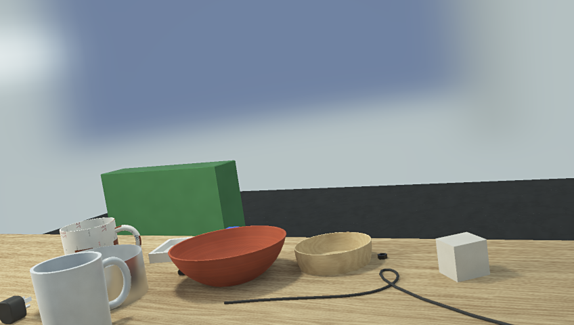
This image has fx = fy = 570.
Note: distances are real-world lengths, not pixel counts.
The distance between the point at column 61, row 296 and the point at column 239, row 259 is 232 millimeters.
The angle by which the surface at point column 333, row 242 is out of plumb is 7°.
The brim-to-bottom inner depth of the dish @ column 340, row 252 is 29 millimeters.
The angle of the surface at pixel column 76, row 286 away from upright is 2°.
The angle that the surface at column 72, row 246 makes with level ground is 88°.
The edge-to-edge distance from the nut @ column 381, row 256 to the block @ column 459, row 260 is 105 millimeters.
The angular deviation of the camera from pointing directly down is 83°.
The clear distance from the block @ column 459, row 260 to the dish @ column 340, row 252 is 109 millimeters.
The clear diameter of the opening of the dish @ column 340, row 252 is 115 millimeters.
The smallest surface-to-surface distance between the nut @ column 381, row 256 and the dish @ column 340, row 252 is 9 millimeters.
